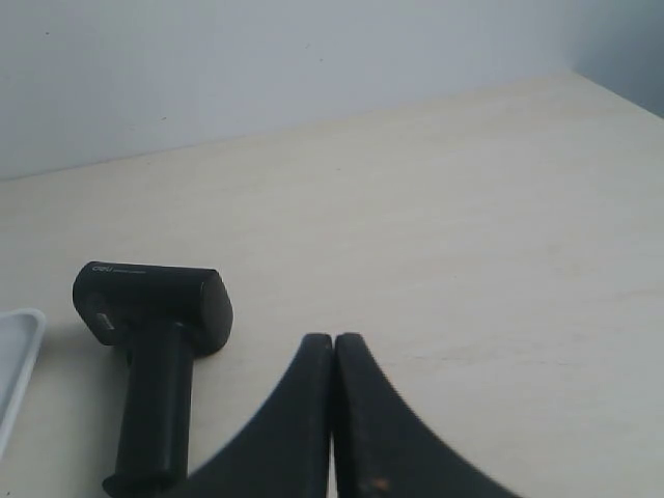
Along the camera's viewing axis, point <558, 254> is 41 centimeters out.
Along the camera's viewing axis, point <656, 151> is 52 centimeters out.
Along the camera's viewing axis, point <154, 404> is 30 centimeters out.
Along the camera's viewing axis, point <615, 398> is 30 centimeters out.
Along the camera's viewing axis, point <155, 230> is 51 centimeters out.
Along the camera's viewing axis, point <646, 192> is 46 centimeters out.
